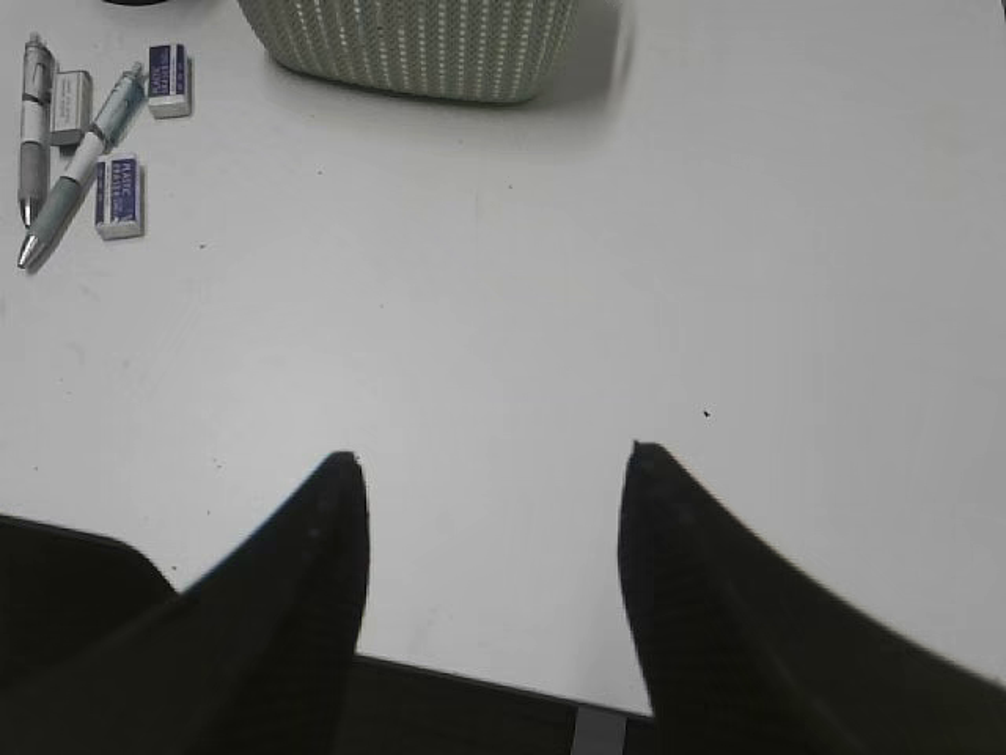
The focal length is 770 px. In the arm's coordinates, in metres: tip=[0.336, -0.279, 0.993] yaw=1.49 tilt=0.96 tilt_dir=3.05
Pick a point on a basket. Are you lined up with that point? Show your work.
Basket: pixel (409, 41)
Where the gripper would land if it went straight down: (487, 692)
Error right in the image: about -0.039 m
Error up in the image: about 0.310 m
Image right, in the arm's axes = (cos(yaw), sin(yaw)) = (cos(1.49), sin(1.49)) = (0.081, 0.997)
Image up, in the arm's axes = (-sin(yaw), cos(yaw)) = (-0.997, 0.081)
Move = error right * image right + error up * image up = -0.039 * (0.081, 0.997) + 0.310 * (-0.997, 0.081) = (-0.312, -0.014) m
Target = tip + move = (0.336, -0.279) + (-0.312, -0.014) = (0.024, -0.293) m
Length of the move = sqrt((-0.312)^2 + (-0.014)^2) = 0.312 m
Lined up (within 0.02 m)? 0.312 >= 0.02, so no
